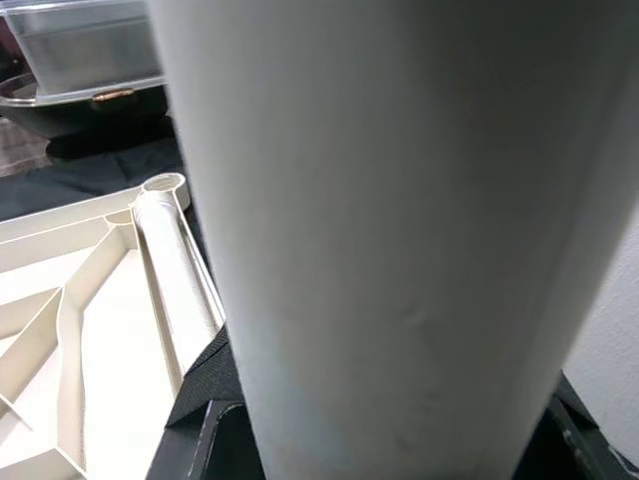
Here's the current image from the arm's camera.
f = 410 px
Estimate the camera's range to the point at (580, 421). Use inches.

2.5 in

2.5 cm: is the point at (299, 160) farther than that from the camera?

yes

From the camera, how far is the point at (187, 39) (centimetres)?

4.2 cm

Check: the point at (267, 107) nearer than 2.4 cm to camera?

no

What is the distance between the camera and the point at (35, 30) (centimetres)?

62.1 cm

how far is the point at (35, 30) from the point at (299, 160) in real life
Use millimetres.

789 mm

